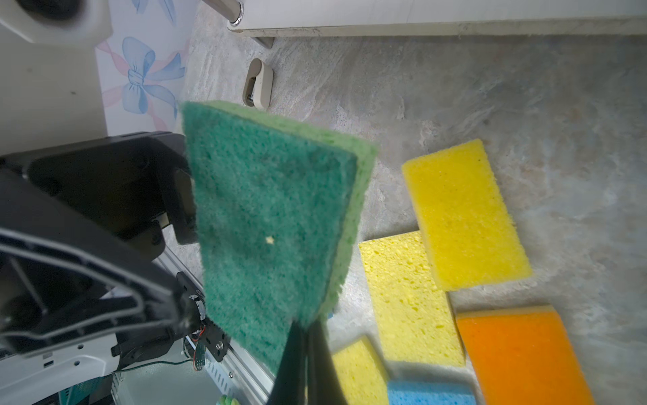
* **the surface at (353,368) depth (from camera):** 26.7 centimeters
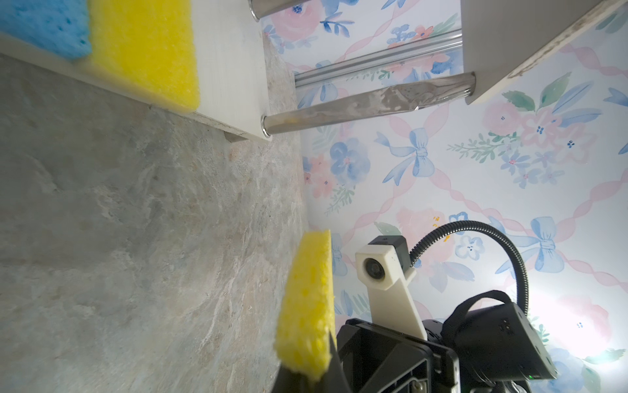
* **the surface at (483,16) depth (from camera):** 22.3 centimeters
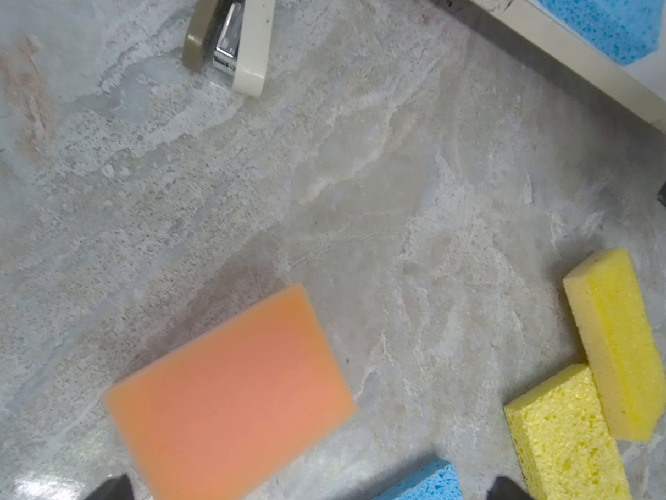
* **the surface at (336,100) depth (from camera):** 24.0 centimeters
